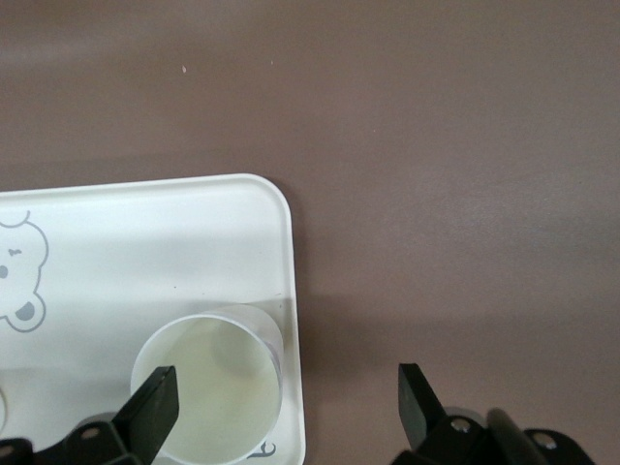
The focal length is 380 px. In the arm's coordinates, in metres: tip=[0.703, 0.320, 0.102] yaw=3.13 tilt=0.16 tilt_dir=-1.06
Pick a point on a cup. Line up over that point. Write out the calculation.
Cup: at (225, 353)
Going straight down, the gripper lands at: (307, 321)
Error right in the picture ≈ -0.059 m
Error up in the picture ≈ -0.022 m
Picture right, in the arm's axes = (cos(yaw), sin(yaw)) = (cos(3.13), sin(3.13)) = (-1.000, 0.012)
Picture up, in the arm's axes = (-sin(yaw), cos(yaw)) = (-0.012, -1.000)
Move = error right * picture right + error up * picture up = -0.059 * (-1.000, 0.012) + (-0.022) * (-0.012, -1.000) = (0.059, 0.021) m
Target = tip + move = (0.703, 0.320) + (0.059, 0.021) = (0.762, 0.341) m
Distance to move = sqrt(0.059^2 + 0.021^2) = 0.063 m
Lined up before moving (within 0.02 m)? 0.063 >= 0.02, so no
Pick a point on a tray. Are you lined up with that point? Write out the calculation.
Tray: at (108, 262)
Going straight down, the gripper lands at: (307, 321)
Error right in the picture ≈ -0.144 m
Error up in the picture ≈ 0.043 m
Picture right, in the arm's axes = (cos(yaw), sin(yaw)) = (cos(3.13), sin(3.13)) = (-1.000, 0.012)
Picture up, in the arm's axes = (-sin(yaw), cos(yaw)) = (-0.012, -1.000)
Move = error right * picture right + error up * picture up = -0.144 * (-1.000, 0.012) + 0.043 * (-0.012, -1.000) = (0.143, -0.045) m
Target = tip + move = (0.703, 0.320) + (0.143, -0.045) = (0.846, 0.275) m
Distance to move = sqrt(0.143^2 + (-0.045)^2) = 0.150 m
Lined up (within 0.02 m)? 0.150 >= 0.02, so no
